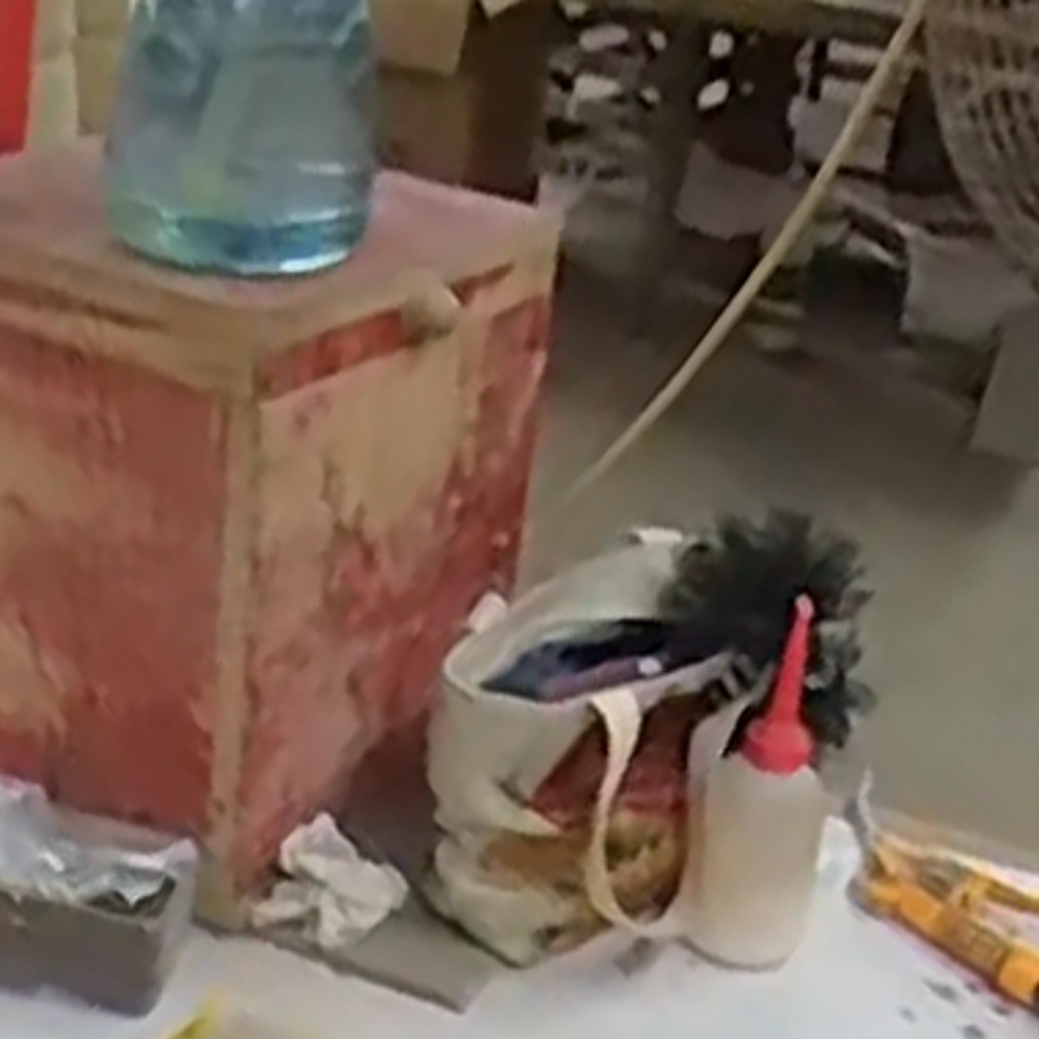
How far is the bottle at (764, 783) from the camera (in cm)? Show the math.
Endpoints: (798, 596), (750, 970)
Real size ~ 17.9 cm
Size in pixels = sqrt((798 - 750)**2 + (970 - 596)**2) = 377 px
Focal length ~ 1930 px
Depth = focal length * real size / size in pixels = 1930 * 17.9 / 377 = 91.6 cm
